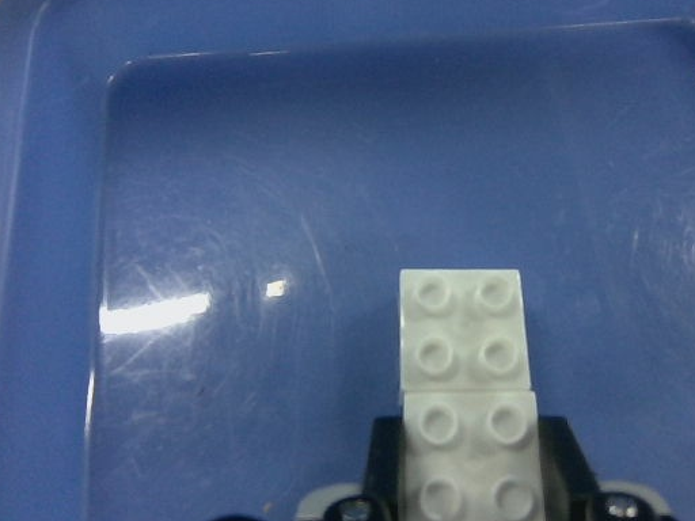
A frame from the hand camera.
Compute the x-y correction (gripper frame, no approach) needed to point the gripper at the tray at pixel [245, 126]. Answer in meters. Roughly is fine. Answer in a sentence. Go 0.07 meters left and 0.09 meters up.
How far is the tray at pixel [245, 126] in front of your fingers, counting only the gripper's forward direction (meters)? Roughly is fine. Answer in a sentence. It's 0.06 meters.
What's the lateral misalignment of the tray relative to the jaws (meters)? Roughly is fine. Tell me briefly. Around 0.07 meters left.
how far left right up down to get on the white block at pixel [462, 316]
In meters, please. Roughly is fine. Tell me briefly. Approximately 0.00 meters left and 0.03 meters up.
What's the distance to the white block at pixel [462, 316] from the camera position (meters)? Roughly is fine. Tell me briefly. Roughly 0.16 meters from the viewpoint.
